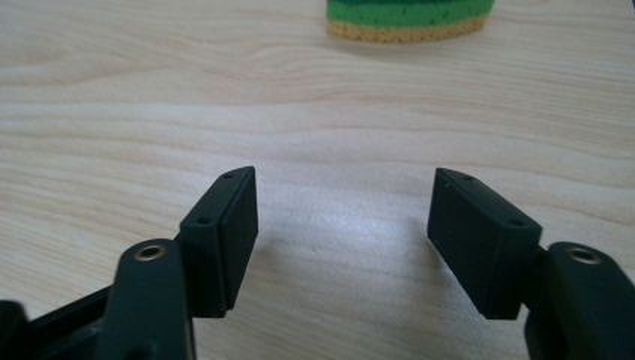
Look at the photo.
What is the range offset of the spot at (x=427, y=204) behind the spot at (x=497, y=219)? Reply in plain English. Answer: Around 5.0 cm deeper.
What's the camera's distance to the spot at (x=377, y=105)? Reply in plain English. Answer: Looks like 14.1 cm.
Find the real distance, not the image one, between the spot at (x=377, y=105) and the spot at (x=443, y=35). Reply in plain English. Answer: Roughly 5.4 cm in a straight line.
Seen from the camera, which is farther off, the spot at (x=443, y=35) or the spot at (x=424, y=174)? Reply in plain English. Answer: The spot at (x=443, y=35) is farther.
